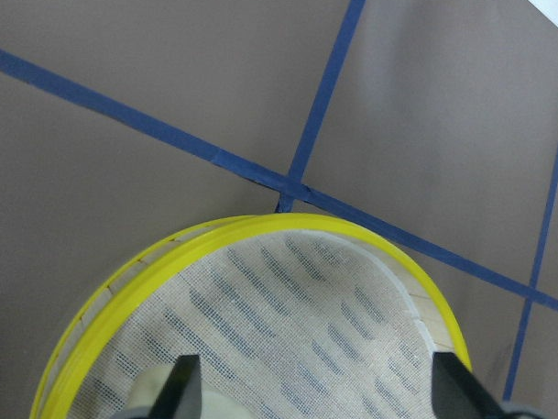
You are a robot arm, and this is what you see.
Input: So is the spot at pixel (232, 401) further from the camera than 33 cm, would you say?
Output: no
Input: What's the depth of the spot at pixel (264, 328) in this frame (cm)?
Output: approx. 22.1 cm
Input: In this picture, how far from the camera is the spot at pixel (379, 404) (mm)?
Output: approx. 248 mm
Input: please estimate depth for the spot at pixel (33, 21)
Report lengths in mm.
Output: approx. 201 mm
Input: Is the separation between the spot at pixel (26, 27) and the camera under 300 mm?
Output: yes
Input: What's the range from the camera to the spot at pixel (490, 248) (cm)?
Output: approx. 33.3 cm
